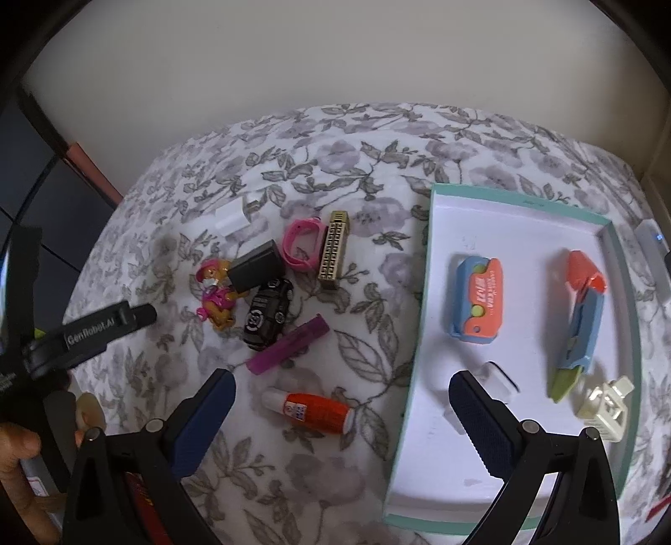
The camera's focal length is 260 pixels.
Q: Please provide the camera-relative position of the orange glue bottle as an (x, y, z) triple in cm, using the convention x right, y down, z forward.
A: (-2.0, 8.7, 17.8)
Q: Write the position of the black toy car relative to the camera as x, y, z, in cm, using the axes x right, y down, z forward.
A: (-6.3, 1.1, 22.1)
